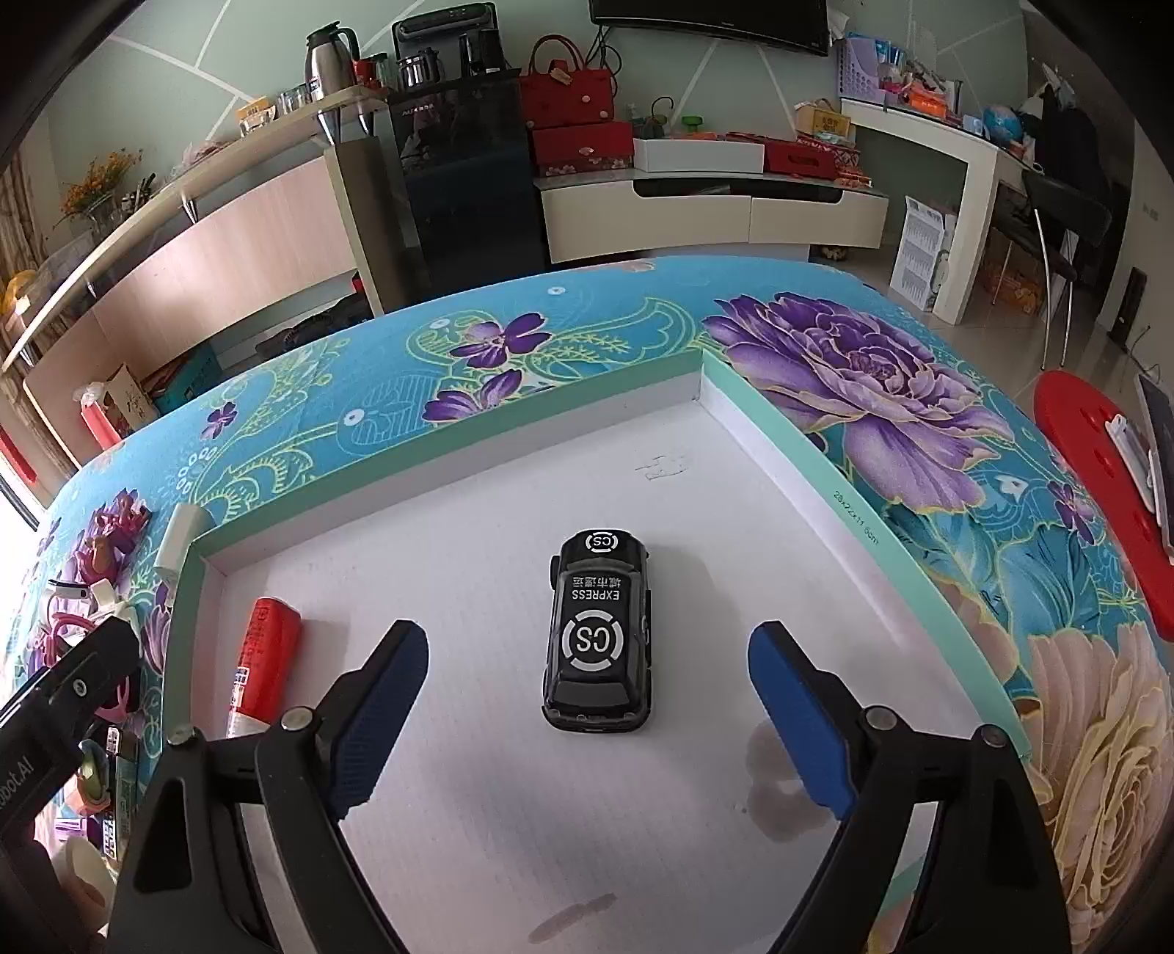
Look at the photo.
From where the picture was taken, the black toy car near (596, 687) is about 4.7 in away.
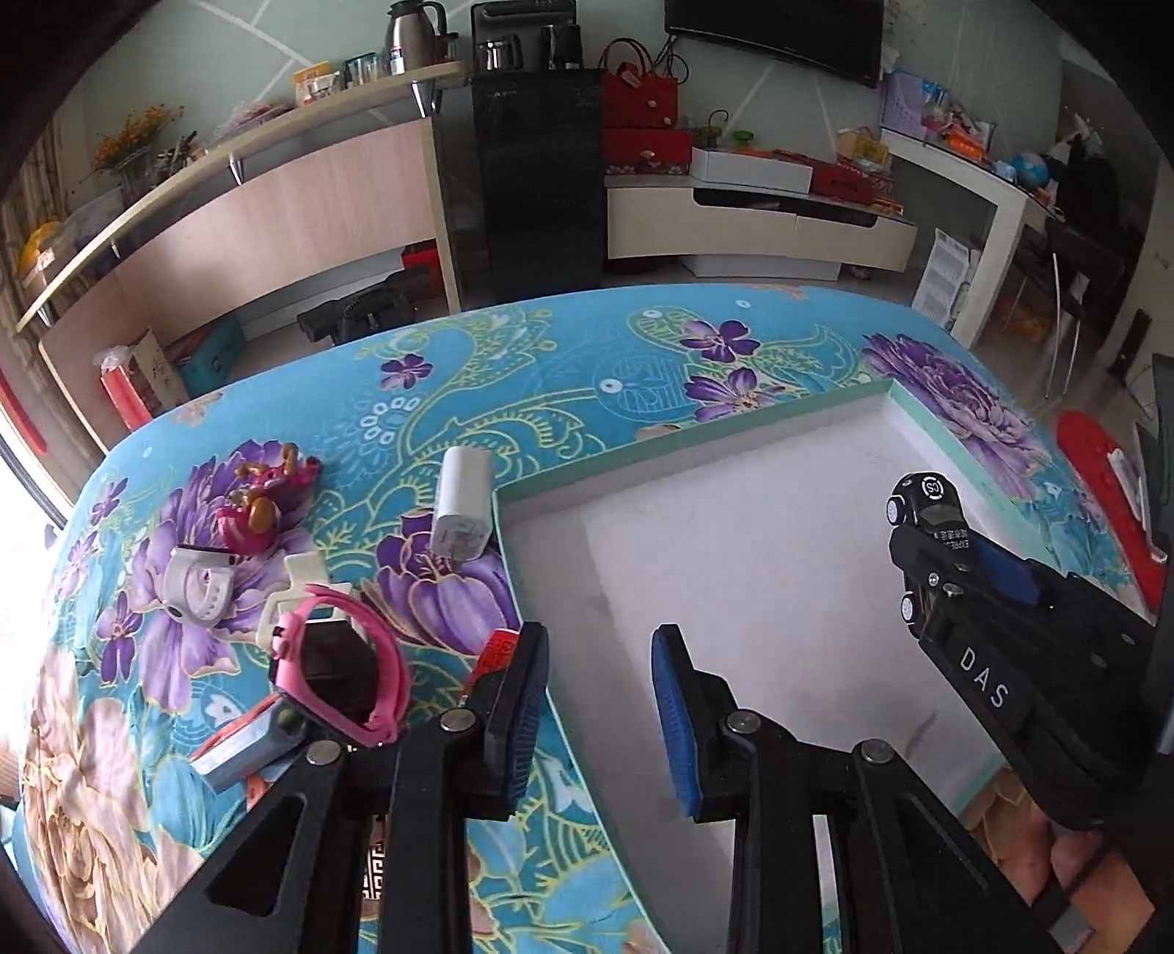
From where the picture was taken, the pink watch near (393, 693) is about 6.2 in away.
